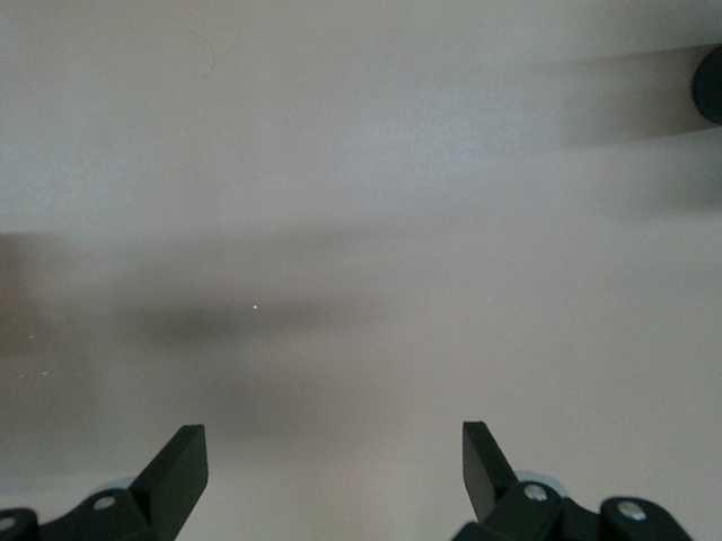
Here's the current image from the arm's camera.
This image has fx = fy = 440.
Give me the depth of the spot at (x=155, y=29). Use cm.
52.2

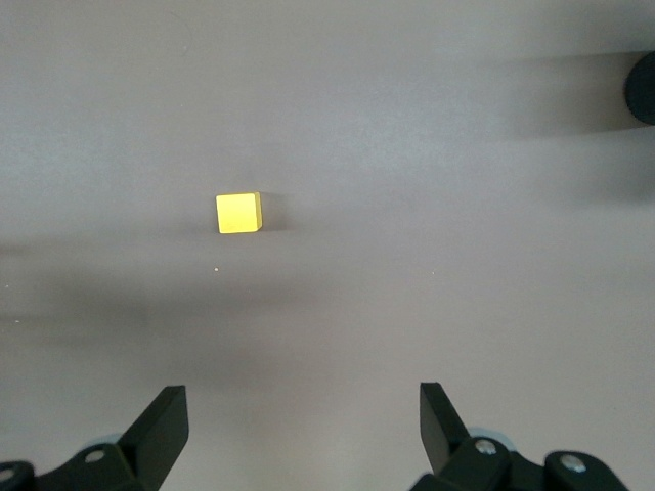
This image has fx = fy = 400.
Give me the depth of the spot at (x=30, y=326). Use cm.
59.4

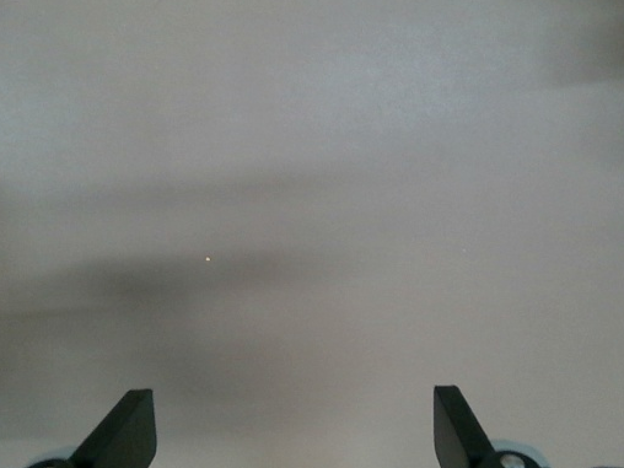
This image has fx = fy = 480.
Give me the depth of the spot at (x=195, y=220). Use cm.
58.0

